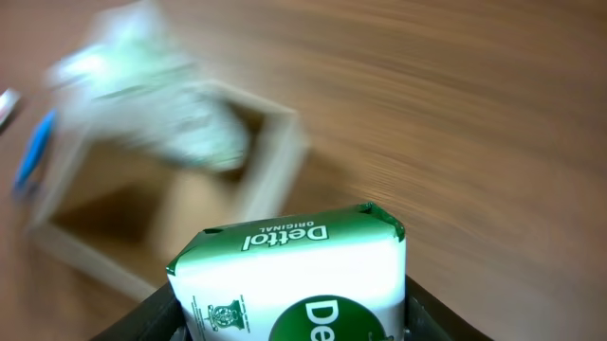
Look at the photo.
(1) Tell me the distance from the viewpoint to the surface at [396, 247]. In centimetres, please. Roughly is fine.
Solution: 7 cm
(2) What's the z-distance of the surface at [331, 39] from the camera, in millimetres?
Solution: 379 mm
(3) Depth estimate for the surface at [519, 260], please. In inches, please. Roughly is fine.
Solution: 12 in
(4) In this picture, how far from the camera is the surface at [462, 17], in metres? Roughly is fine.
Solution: 0.36 m
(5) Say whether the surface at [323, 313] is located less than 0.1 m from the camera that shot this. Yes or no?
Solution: yes
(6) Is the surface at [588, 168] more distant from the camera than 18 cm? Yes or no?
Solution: yes
